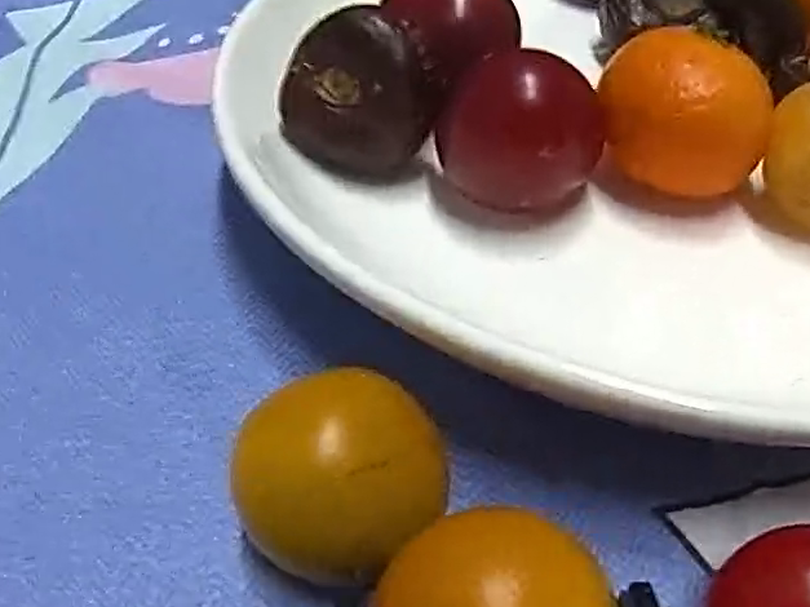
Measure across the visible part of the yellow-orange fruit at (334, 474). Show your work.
Physical size ≈ 3.5 cm
Opposite edges: (257, 550), (414, 397)
Size in the image = sqrt((414 - 257)^2 + (550 - 397)^2) = 219 px
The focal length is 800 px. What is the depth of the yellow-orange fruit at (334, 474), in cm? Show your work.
Depth = focal length * physical size / size in the image = 800 * 3.5 / 219 = 12.8 cm
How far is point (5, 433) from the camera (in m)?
0.157
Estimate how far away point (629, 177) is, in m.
0.196
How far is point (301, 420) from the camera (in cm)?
12.2
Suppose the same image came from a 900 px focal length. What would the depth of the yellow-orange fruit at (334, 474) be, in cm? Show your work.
Depth = focal length * physical size / size in the image = 900 * 3.5 / 219 = 14.4 cm
